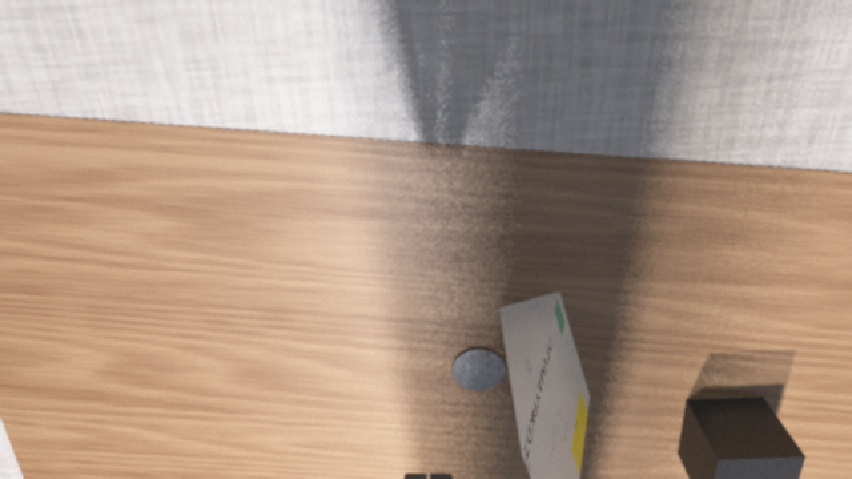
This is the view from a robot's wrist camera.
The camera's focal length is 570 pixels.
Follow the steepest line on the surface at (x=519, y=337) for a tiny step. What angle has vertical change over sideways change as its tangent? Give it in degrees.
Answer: 90
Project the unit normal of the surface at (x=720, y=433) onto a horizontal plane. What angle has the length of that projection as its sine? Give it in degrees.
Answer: 90
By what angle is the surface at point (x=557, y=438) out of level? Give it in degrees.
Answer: 72
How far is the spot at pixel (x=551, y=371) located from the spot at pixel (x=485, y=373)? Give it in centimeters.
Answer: 4.6
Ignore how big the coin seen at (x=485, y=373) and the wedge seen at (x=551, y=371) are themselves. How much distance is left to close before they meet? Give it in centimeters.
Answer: 0.6
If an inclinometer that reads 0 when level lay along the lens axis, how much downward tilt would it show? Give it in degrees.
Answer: 63
